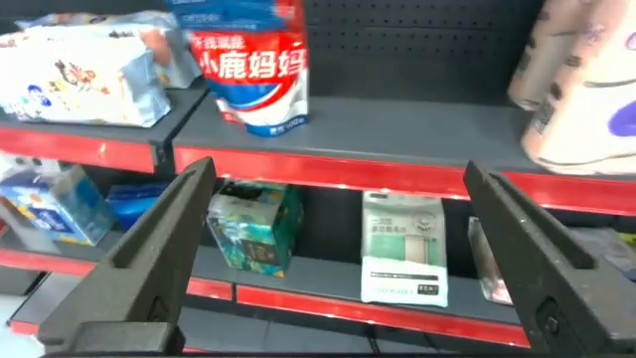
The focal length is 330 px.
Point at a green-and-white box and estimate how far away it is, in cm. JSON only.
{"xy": [404, 274], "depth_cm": 64.6}
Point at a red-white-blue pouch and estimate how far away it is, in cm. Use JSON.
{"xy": [248, 33], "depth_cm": 36.0}
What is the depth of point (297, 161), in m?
0.41
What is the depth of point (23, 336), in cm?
117.5
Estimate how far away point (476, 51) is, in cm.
55.7
